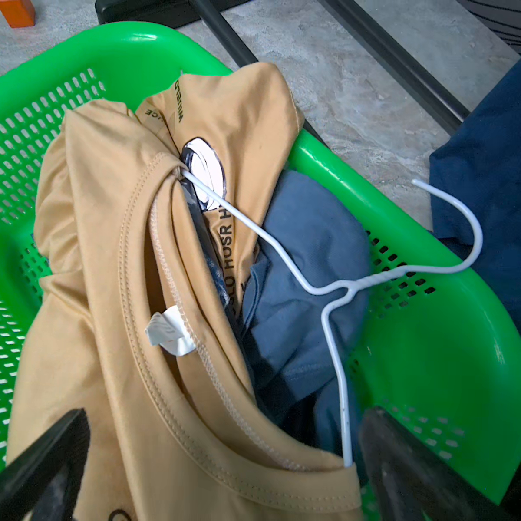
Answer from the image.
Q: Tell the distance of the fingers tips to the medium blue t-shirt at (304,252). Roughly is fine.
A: 4 inches away.
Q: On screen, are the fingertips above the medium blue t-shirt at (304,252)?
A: No.
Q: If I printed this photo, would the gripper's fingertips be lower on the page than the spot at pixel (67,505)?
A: No.
